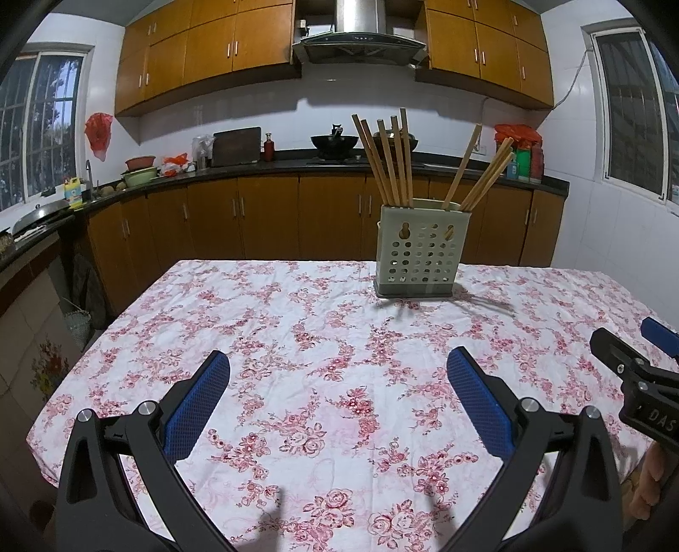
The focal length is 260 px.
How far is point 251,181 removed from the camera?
4.718 feet

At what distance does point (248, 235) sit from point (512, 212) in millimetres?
1776

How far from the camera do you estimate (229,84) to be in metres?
1.53

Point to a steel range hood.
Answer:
(359, 40)

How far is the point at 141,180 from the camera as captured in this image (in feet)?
5.36

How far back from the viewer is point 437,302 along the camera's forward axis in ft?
1.30

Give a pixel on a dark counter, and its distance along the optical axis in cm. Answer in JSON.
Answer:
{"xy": [254, 168], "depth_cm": 146.4}

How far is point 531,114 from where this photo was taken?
153.4 cm

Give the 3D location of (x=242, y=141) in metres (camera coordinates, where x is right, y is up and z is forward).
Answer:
(-0.762, 1.067, 1.786)

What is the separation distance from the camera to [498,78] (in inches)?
47.82

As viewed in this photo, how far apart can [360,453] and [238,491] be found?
107 mm

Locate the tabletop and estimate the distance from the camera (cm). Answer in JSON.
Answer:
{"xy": [322, 339], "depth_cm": 31.9}

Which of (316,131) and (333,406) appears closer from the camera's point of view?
(333,406)

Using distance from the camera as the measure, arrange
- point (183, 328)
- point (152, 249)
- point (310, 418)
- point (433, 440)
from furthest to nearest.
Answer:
1. point (152, 249)
2. point (183, 328)
3. point (310, 418)
4. point (433, 440)

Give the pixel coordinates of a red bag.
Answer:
(98, 131)

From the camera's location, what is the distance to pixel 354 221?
1544 mm

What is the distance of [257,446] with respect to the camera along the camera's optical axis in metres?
0.18

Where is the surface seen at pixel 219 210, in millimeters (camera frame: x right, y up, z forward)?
(-758, 416, 1514)

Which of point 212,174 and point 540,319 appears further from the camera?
point 212,174

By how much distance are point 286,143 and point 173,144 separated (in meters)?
1.10

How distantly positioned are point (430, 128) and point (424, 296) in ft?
6.25

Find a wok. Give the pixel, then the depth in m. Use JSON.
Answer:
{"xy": [335, 140], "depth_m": 1.469}
